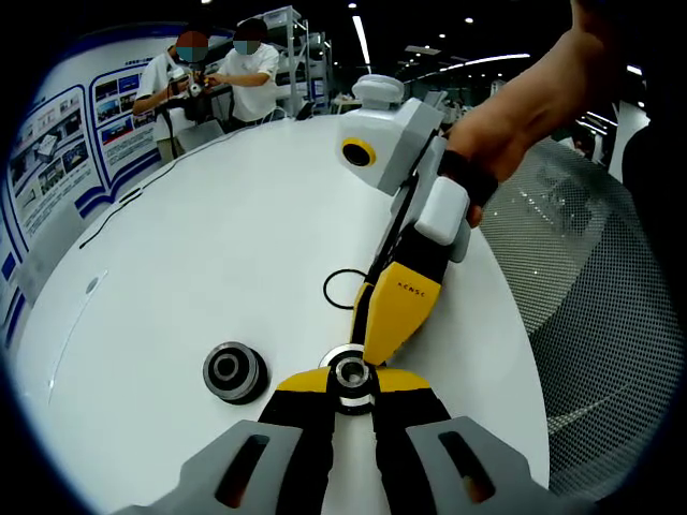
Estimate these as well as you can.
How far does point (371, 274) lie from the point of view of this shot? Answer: about 15.8 cm
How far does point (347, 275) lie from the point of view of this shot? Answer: about 20.6 cm
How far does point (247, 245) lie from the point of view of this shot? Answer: about 24.5 cm
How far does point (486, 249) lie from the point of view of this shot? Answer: about 22.6 cm
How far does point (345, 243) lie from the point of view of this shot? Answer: about 24.0 cm
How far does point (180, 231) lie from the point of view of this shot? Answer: about 28.2 cm
